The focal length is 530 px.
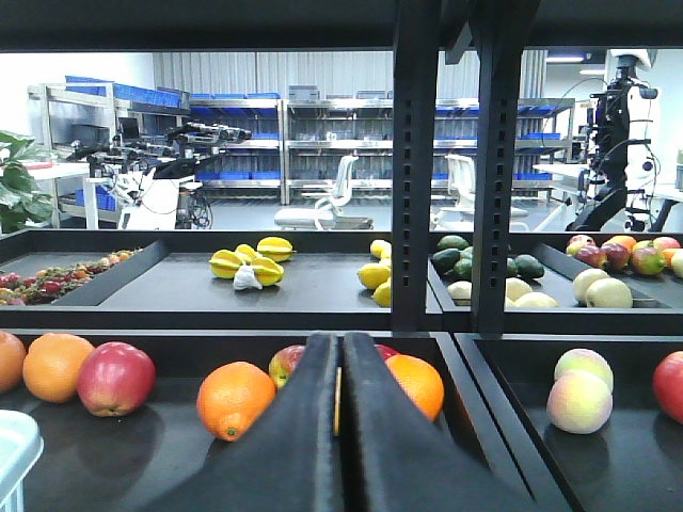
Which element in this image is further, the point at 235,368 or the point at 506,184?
the point at 506,184

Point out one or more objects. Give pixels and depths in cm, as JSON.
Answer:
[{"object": "orange", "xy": [236, 400], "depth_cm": 61.9}]

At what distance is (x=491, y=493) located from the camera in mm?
62

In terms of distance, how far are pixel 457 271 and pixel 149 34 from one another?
0.861 m

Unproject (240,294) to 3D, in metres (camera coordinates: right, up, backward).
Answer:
(-0.233, -0.128, -1.197)

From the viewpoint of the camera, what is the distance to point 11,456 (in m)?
0.371

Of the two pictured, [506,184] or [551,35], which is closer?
[506,184]

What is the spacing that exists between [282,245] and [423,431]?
1390 millimetres

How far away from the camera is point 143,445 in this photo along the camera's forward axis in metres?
0.641

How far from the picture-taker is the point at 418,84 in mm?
745

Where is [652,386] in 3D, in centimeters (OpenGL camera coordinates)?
(41.2, -19.9, -71.6)

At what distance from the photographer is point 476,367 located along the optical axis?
2.259 feet

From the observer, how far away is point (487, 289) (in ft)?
2.624

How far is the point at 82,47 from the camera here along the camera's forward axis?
110.9 centimetres

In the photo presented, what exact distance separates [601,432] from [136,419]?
589 millimetres

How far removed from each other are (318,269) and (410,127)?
71.2 cm

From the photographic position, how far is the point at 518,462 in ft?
1.641

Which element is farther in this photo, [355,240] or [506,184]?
[355,240]
